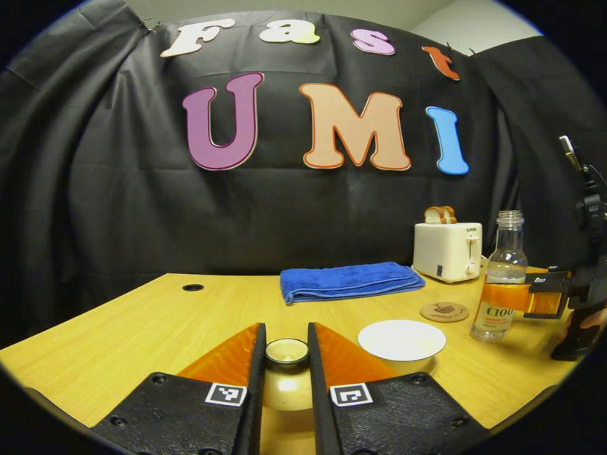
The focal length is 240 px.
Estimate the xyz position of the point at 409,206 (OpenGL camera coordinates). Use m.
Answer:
(0.327, 0.071, -0.661)

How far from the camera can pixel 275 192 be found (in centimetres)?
62.2

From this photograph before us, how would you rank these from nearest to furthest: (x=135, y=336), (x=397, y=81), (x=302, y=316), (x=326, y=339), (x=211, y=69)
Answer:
1. (x=326, y=339)
2. (x=135, y=336)
3. (x=302, y=316)
4. (x=211, y=69)
5. (x=397, y=81)

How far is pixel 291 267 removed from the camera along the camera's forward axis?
666 millimetres

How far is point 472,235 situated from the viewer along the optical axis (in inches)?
17.66

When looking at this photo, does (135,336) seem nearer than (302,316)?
Yes

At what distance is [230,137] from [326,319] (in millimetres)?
563

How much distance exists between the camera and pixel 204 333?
29.3 cm

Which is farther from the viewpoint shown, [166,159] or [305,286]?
[166,159]

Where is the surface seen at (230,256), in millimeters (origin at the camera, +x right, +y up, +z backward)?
(-208, -95, -641)

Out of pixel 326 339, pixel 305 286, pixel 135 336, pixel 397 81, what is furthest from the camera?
pixel 397 81

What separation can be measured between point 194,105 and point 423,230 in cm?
79.5

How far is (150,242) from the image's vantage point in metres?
0.58

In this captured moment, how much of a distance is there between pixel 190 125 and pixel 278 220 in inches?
16.45

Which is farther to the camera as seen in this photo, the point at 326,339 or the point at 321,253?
the point at 321,253

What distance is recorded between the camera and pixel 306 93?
0.58 meters

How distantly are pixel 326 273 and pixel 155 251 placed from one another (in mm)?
499

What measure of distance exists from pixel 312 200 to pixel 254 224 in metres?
0.18

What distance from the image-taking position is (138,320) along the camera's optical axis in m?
0.29

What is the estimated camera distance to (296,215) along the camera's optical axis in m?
0.64

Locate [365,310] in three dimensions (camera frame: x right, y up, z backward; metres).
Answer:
(0.116, -0.173, -0.394)

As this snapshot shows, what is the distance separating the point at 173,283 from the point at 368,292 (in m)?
0.49

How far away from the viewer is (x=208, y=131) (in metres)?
0.57
